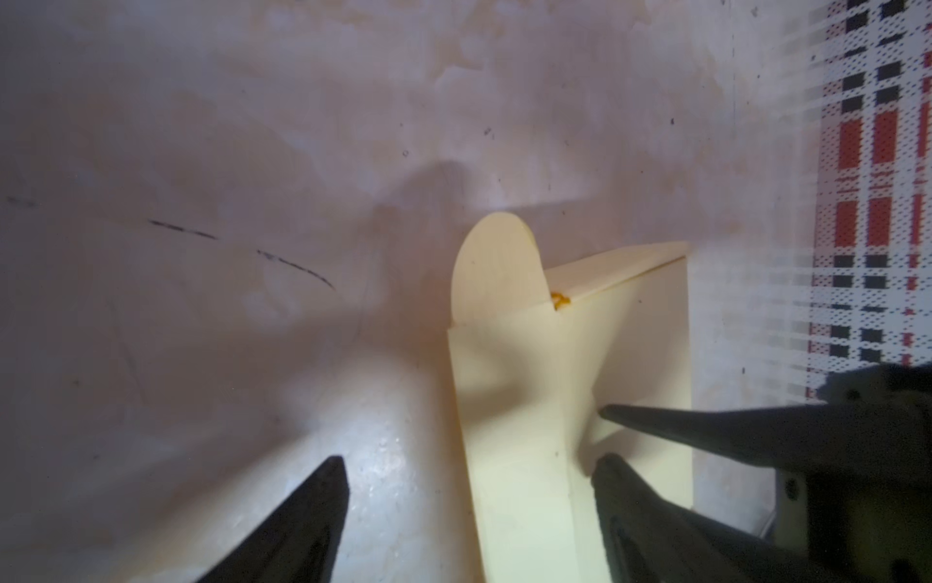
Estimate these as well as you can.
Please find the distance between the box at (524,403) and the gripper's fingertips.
It measures 3.0 cm.

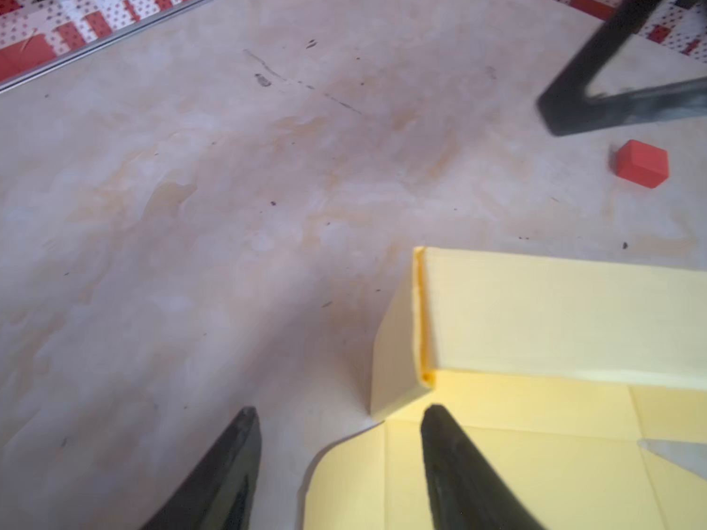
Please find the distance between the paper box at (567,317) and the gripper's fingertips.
It measures 7.4 cm.

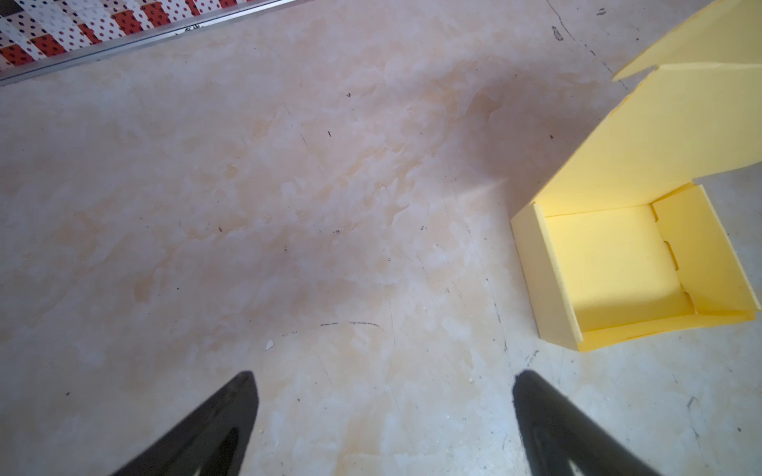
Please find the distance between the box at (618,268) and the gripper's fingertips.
It measures 26.4 cm.

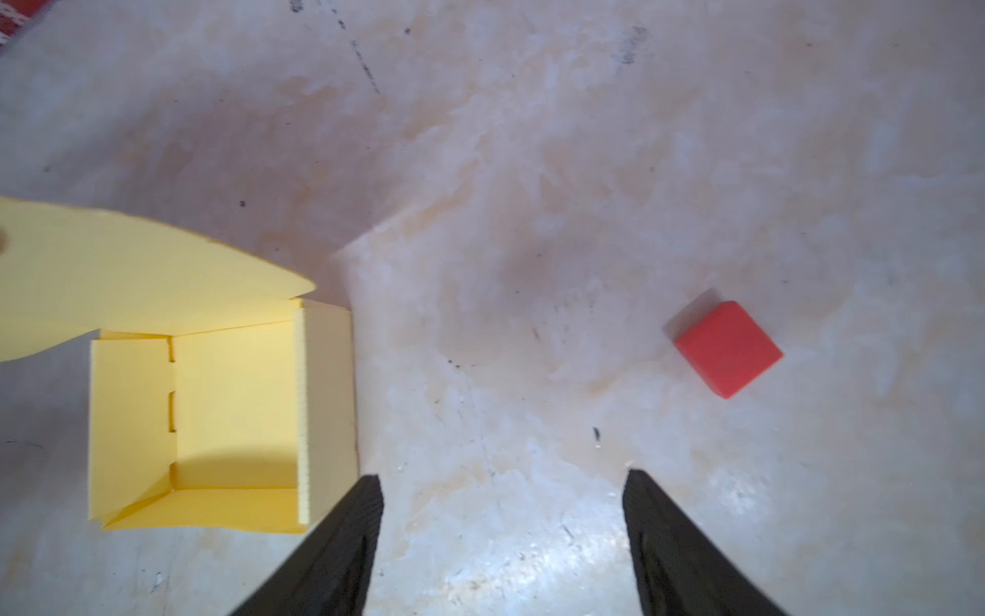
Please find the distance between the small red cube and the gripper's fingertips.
It measures 12.3 cm.

